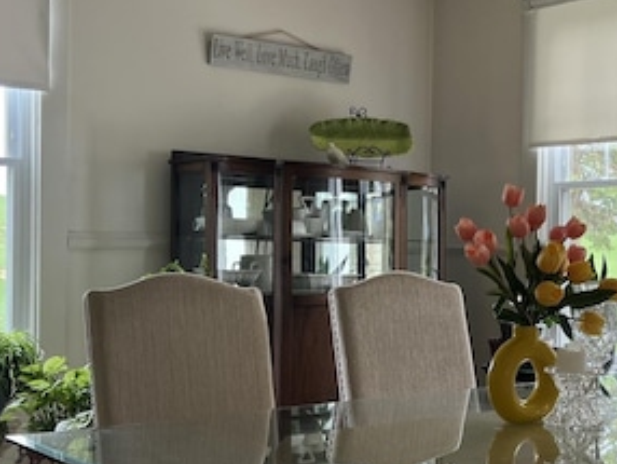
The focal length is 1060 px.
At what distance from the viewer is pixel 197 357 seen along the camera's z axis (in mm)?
2564

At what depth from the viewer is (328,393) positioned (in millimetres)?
4567

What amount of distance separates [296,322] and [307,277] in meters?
0.20

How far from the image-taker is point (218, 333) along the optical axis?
2604mm

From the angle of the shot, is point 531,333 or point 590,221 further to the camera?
point 590,221

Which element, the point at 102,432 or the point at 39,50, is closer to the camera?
the point at 102,432

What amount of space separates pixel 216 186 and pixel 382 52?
1370 millimetres

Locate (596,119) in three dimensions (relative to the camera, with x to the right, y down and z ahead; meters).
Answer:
(1.26, -0.49, 4.55)

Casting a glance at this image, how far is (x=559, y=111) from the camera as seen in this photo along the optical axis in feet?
15.5

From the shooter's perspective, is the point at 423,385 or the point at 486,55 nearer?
the point at 423,385

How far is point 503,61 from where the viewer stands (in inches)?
199

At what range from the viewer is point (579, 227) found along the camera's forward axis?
6.93 feet

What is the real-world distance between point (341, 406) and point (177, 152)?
2.29 metres

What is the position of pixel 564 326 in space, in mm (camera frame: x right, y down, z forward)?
(524, 195, 2137)

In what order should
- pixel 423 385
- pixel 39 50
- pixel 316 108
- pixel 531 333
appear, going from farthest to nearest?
1. pixel 316 108
2. pixel 39 50
3. pixel 423 385
4. pixel 531 333

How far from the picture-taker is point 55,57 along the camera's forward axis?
436 cm

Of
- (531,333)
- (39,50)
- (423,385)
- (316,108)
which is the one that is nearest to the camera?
(531,333)

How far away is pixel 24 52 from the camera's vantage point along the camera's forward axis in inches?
167

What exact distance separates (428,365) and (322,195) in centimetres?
180

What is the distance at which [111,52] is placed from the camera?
4.51m

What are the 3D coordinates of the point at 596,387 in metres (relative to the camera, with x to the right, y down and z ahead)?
(0.60, 0.33, 2.16)

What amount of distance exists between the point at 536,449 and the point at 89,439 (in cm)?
86

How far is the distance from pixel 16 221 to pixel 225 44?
1.17 metres
